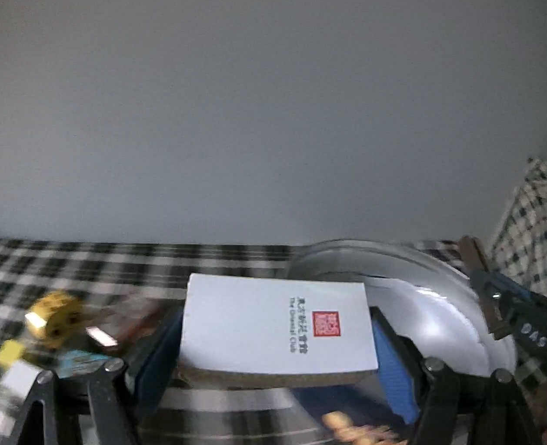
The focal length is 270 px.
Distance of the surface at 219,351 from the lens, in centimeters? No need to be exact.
About 9 cm.
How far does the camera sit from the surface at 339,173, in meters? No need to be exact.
I'd say 0.40 m.
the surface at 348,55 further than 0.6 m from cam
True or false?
False.
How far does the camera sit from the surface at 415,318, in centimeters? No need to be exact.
Looks like 29 cm.
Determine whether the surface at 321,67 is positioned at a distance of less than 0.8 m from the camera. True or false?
True.
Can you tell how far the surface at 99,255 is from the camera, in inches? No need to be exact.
Roughly 13 in.
